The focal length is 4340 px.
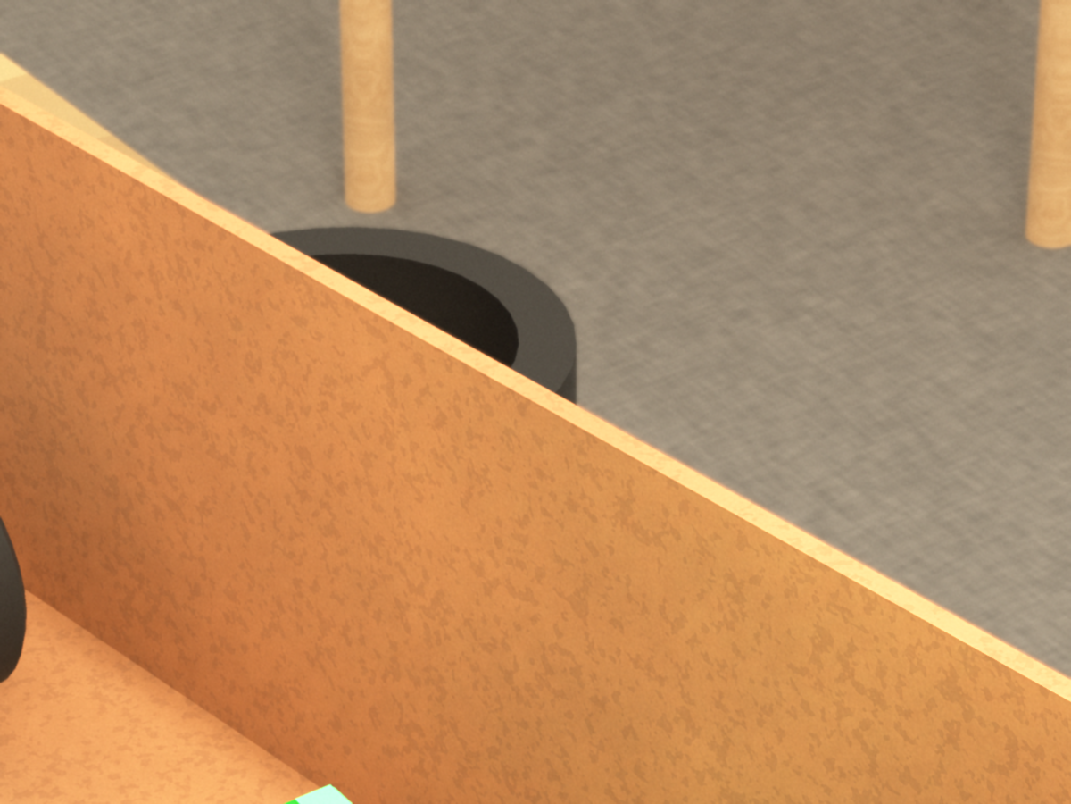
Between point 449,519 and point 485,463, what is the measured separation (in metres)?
0.020

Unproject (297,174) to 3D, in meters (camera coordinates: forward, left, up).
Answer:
(2.462, 0.135, 0.129)

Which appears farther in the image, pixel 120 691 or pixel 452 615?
pixel 120 691

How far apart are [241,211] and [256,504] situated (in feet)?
5.235

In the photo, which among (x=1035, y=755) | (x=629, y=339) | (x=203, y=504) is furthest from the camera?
(x=629, y=339)

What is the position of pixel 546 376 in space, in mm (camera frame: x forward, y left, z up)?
(906, -2, 5)

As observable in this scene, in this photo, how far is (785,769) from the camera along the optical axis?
74.3cm

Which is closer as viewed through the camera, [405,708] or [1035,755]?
[1035,755]

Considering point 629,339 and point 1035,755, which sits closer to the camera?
point 1035,755

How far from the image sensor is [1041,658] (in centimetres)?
205.0

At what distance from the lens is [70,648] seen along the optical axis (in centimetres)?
90.0

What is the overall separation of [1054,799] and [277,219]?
174.7cm

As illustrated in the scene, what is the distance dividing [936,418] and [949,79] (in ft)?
1.258

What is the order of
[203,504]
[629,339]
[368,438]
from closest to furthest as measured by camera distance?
1. [368,438]
2. [203,504]
3. [629,339]

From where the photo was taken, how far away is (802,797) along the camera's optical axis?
742mm

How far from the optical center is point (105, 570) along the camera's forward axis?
891mm

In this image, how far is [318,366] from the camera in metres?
0.805

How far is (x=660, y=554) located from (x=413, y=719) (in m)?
0.095

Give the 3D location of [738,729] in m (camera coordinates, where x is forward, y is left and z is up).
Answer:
(0.749, -0.035, -0.056)

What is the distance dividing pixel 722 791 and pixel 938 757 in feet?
0.194

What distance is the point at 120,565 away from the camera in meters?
0.885

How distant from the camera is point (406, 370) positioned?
2.573ft

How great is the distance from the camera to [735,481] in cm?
218.3
